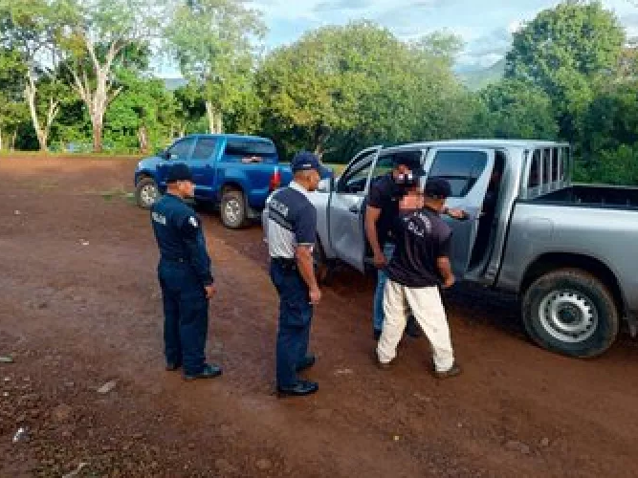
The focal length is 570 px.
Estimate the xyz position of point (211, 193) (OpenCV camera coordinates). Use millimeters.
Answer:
(-2033, -863, 10761)

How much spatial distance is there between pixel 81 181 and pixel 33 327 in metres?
14.3

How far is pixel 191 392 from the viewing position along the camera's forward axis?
169 inches

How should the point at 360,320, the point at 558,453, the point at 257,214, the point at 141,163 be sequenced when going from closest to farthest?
the point at 558,453 → the point at 360,320 → the point at 257,214 → the point at 141,163

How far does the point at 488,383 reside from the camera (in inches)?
175

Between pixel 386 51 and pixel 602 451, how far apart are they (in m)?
31.9

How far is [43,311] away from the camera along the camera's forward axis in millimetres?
6046

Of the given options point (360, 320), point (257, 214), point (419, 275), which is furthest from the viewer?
point (257, 214)

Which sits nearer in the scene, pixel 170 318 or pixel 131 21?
pixel 170 318

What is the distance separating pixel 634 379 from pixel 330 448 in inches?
105

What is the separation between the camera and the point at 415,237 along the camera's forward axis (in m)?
4.19

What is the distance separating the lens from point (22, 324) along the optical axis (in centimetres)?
565

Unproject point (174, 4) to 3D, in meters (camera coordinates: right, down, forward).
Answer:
(-7.94, -12.91, 31.20)

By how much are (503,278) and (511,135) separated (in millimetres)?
22228

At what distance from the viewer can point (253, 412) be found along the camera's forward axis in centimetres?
401

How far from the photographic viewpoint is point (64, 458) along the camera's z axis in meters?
3.48

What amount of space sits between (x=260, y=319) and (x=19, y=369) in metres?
2.23

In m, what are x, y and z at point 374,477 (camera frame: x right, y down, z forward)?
(0.32, 1.39, 3.29)

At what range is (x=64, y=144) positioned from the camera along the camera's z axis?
3423cm

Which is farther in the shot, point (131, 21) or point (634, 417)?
point (131, 21)

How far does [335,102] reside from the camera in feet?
103

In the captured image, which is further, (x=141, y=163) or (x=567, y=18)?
(x=567, y=18)

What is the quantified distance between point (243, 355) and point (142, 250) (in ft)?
14.8
